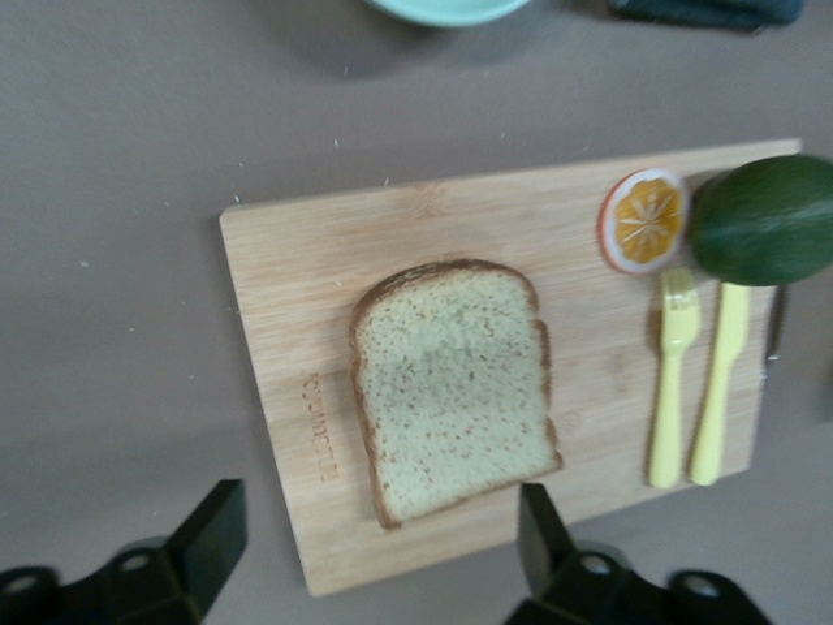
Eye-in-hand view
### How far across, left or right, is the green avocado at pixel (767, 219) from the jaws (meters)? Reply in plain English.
Just about 0.180 m to the right.

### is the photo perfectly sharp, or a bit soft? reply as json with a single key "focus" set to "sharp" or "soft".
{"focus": "soft"}

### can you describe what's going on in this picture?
a wooden board sits on a grey surface with a slice of bread on it, plus a yellow fork and knife, an orange slice and a dark green avocado-like fruit on the right. two black gripper fingers reach in from the bottom, and bits of a pale teal object and a dark cloth-like item show at the top edge.

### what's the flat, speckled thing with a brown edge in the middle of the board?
it's a slice of bread.

